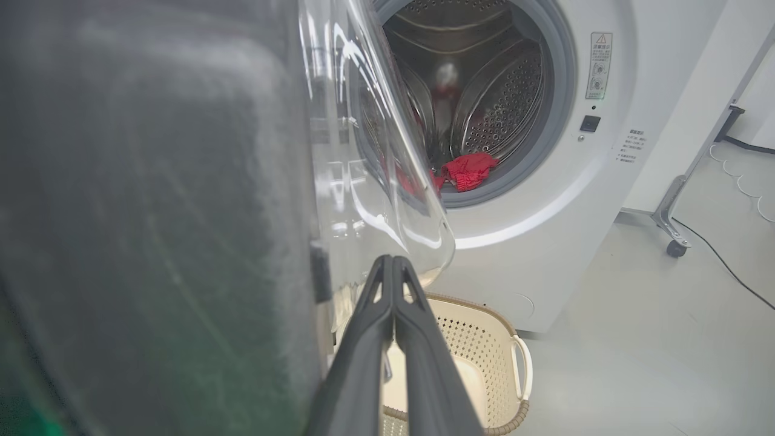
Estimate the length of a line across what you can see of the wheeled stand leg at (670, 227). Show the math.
Physical size ≈ 22.7 cm
Opposite edges: (668, 188), (673, 257)
Size in the image = √((673 - 668)² + (257 - 188)²) = 69 px
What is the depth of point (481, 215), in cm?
47.1
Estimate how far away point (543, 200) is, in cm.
44.0
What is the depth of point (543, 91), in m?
0.38
